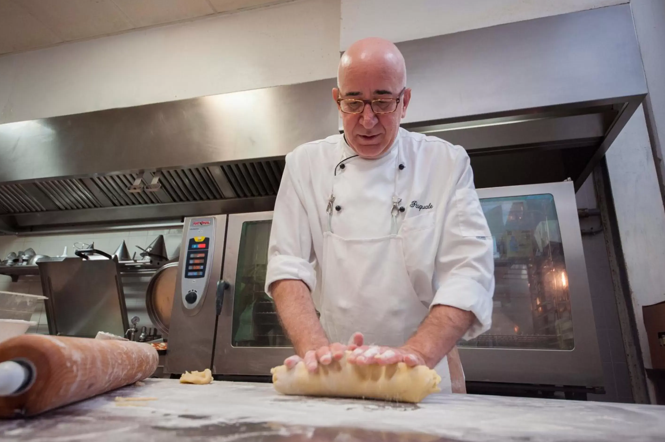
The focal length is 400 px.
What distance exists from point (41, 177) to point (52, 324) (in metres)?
0.98

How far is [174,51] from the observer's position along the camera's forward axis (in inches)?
112

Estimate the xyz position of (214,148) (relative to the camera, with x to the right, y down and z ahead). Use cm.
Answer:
(-63, -39, 216)

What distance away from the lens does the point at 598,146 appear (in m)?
1.69

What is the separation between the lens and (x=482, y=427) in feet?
1.73

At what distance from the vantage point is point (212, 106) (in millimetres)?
2239

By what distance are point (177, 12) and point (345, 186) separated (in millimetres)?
2375

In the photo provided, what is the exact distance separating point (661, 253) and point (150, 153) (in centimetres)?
266

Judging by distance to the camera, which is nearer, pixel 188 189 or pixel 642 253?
pixel 642 253

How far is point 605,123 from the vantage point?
5.34 feet

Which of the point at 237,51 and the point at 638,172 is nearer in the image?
the point at 638,172

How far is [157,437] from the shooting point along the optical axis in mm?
471

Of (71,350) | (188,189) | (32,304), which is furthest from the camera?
(188,189)

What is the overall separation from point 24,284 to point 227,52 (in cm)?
225

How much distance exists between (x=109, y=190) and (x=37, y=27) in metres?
1.51

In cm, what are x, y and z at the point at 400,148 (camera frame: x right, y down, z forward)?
(22, -23, 128)

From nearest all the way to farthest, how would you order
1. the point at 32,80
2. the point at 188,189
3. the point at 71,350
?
the point at 71,350 → the point at 188,189 → the point at 32,80

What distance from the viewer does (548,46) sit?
5.32ft

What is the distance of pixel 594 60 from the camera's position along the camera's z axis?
1544 mm

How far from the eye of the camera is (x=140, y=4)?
9.05ft

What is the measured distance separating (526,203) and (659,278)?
771 mm

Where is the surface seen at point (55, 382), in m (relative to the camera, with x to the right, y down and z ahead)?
(-0.42, 0.24, 0.61)
